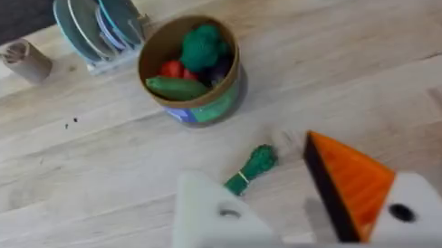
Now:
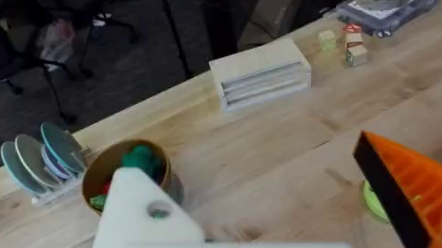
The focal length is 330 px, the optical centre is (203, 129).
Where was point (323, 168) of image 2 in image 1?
[427, 88]
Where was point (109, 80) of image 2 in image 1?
out of view
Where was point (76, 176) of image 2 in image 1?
[132, 48]
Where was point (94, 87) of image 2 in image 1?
out of view
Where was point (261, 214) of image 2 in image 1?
[333, 127]
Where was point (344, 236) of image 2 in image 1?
[429, 173]
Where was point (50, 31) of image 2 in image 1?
out of view
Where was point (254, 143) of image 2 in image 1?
[344, 40]
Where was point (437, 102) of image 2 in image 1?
out of view
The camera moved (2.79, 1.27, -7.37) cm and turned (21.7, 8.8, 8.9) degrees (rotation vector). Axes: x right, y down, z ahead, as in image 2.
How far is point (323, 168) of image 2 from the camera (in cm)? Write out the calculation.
In image 1: (427, 88)
Lens distortion: small
Corrected for the turn = (427, 88) rotated by (-21.7, -8.8, -8.9) degrees = (362, 184)
Shift in x = 362 − 323 = 39 px
Pixels from centre = 362 − 203 = 159 px
Depth = (focal length × move right − pixels from centre × move ahead) / shift = (330 × 2.79 − 159 × (-7.37)) / 39 = (920.7 − (-1171.83)) / 39 = 2092.53 / 39 = 53.7 cm
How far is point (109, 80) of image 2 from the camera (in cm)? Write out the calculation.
In image 1: out of view, so can't triangulate
Depth ≈ 236.6 cm
